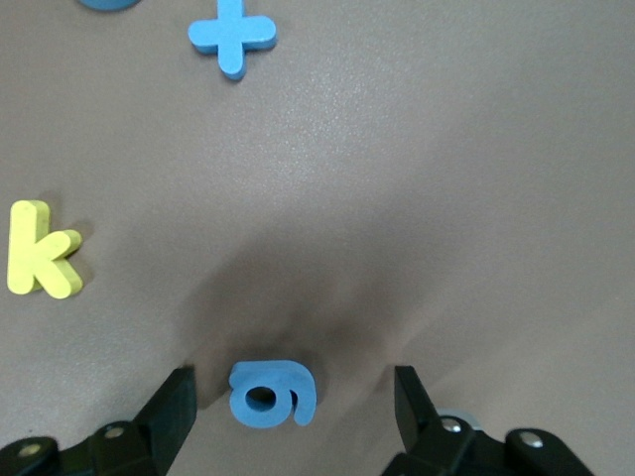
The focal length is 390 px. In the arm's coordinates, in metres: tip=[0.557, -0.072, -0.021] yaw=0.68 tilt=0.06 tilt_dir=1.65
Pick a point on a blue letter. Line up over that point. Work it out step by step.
Blue letter: pixel (273, 394)
Where the gripper would land: (294, 379)
Error right in the image ≈ -0.008 m
Error up in the image ≈ 0.000 m
Image right, in the arm's axes = (cos(yaw), sin(yaw)) = (cos(0.68), sin(0.68)) = (0.778, 0.629)
Image up, in the arm's axes = (-sin(yaw), cos(yaw)) = (-0.629, 0.778)
Move = error right · image right + error up · image up = -0.008 · (0.778, 0.629) + 0.000 · (-0.629, 0.778) = (-0.006, -0.005) m
Target = tip + move = (0.557, -0.072) + (-0.006, -0.005) = (0.551, -0.077) m
Distance to move = √((-0.006)² + (-0.005)²) = 0.008 m
Lined up before the move (within 0.02 m)? 0.008 < 0.02, so yes
